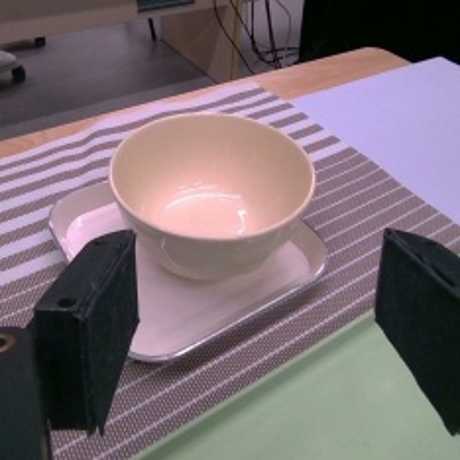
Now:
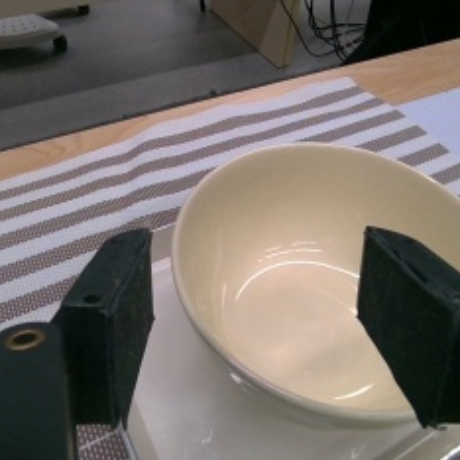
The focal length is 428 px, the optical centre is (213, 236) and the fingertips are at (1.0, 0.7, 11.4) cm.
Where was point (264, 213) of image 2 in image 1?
[173, 161]
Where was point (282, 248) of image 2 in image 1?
[189, 186]
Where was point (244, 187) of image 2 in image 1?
[158, 143]
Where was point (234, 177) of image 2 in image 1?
[150, 137]
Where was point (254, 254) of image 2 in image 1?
[170, 190]
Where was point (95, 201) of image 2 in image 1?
[58, 172]
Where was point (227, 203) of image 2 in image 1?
[146, 153]
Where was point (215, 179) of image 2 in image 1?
[135, 138]
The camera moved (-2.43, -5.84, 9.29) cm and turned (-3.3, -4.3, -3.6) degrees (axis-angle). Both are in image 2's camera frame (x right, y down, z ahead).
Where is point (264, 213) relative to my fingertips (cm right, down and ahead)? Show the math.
In image 1: (173, 161)
Lens distortion: small
Without the rotation = (173, 161) rotated by (3.3, 4.3, 3.6) degrees = (211, 134)
Parallax in y = 134 - 213 = -79 px
Pixels from centre = 134 - 236 = -102 px
Depth = (focal length · move down - pixels from centre · move ahead) / parallax = (428 · (-5.84) - (-102) · 9.29) / (-79) = (-2499.52 - (-947.58)) / (-79) = -1551.94 / (-79) = 19.6 cm
Right of the camera = (x - centre x) · depth / focal length = (264 - 213) · 19.6 / 428 = 2.3 cm
Down from the camera = (y - centre y) · depth / focal length = (213 - 236) · 19.6 / 428 = -1.1 cm
From the fingertips = (right, down, depth) - fingertips = (2.3, -1.1, 19.6) - (1.0, 0.7, 11.4) = (1.3, -1.8, 8.2) cm
Between the fingers? no
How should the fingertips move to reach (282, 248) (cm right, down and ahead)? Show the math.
In image 1: (189, 186)
Lens distortion: small
Without the rotation = (189, 186) rotated by (3.3, 4.3, 3.6) degrees = (225, 160)
Parallax in y = 160 - 248 = -88 px
Pixels from centre = 160 - 236 = -76 px
Depth = (focal length · move down - pixels from centre · move ahead) / parallax = (428 · (-5.84) - (-76) · 9.29) / (-88) = (-2499.52 - (-706.04)) / (-88) = -1793.48 / (-88) = 20.4 cm
Right of the camera = (x - centre x) · depth / focal length = (282 - 213) · 20.4 / 428 = 3.3 cm
Down from the camera = (y - centre y) · depth / focal length = (248 - 236) · 20.4 / 428 = 0.6 cm
From the fingertips = (right, down, depth) - fingertips = (3.3, 0.6, 20.4) - (1.0, 0.7, 11.4) = (2.3, -0.1, 9.0) cm
Between the fingers? no
